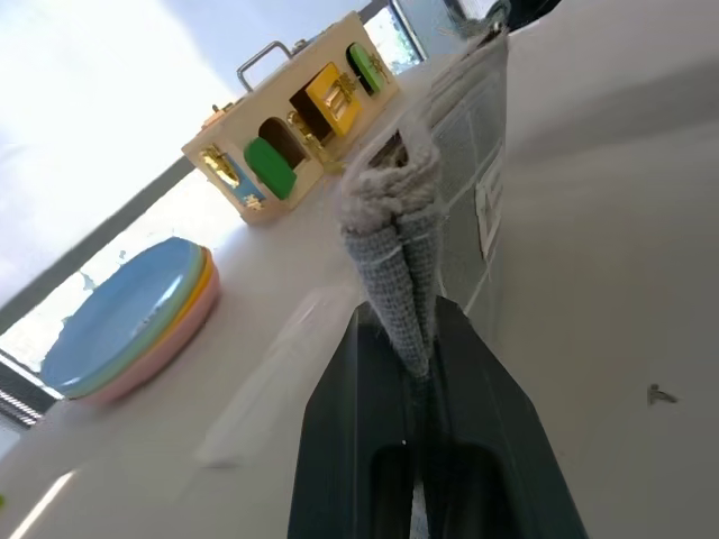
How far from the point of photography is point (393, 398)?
6.2 cm

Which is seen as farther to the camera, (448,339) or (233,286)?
(233,286)

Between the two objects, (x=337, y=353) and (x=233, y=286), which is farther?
(x=233, y=286)

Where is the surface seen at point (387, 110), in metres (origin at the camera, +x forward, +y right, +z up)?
(0.624, 0.038, 0.230)

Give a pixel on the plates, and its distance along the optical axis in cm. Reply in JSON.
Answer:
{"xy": [123, 325], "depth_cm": 46.2}

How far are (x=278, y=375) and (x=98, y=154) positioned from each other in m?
0.660

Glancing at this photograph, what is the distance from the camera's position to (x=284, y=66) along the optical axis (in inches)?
21.32

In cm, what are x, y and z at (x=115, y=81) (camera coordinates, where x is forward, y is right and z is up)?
(75.1, -41.9, 33.0)

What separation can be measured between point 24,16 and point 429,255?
90.7cm

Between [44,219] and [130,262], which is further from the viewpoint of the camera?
[44,219]

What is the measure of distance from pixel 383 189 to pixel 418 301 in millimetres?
18

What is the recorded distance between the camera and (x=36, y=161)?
69.7 centimetres

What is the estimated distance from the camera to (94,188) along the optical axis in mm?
741

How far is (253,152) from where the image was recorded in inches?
19.74

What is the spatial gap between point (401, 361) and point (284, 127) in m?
0.520

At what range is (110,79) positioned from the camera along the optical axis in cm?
74.8

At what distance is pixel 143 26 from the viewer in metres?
0.769

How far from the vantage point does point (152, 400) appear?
37.4cm
